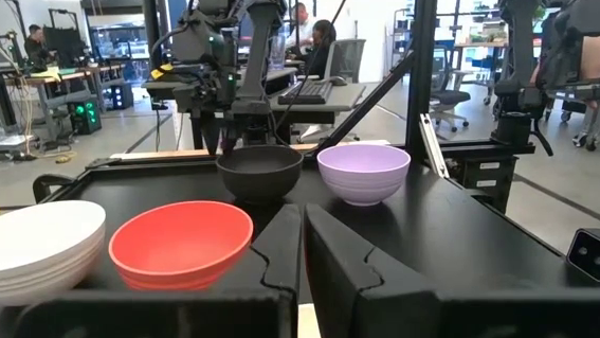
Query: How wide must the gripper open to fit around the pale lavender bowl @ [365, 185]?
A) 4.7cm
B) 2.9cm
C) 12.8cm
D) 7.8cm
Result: C
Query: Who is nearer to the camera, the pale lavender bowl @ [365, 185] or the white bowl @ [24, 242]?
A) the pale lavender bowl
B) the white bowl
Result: B
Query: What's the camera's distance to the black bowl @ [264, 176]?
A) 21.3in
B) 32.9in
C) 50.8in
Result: A
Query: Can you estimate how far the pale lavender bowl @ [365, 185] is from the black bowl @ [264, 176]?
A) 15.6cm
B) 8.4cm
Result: A
